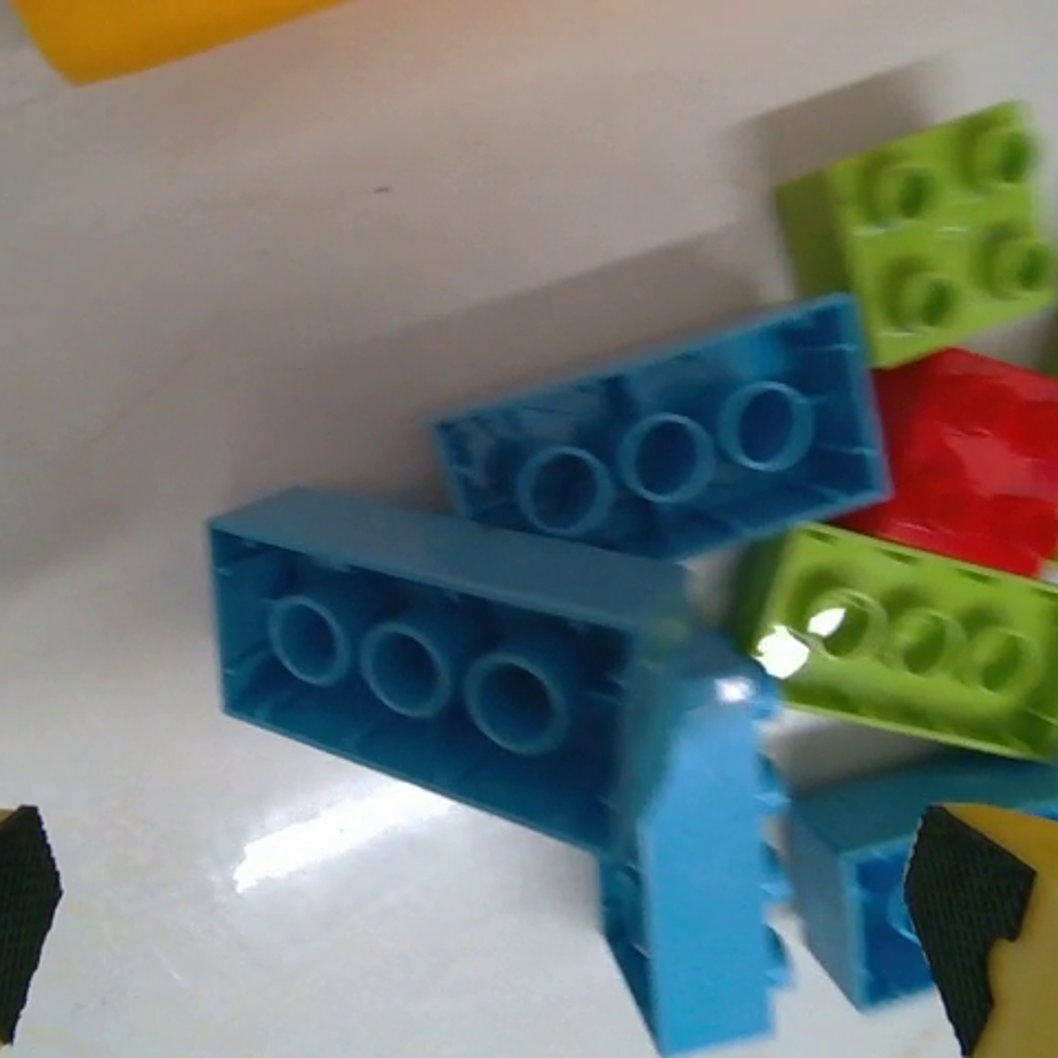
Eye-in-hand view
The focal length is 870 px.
Prompt: Nudge the red lego at (x=990, y=439) a little rightward in the picture: are the long blue studded plastic brick at (x=466, y=660) and the red lego at (x=990, y=439) then closer together or further apart?
Response: further apart

Prompt: To pan the camera from the red lego at (x=990, y=439) toward the long blue studded plastic brick at (x=466, y=660), which way should it turn, left or right?
Response: left

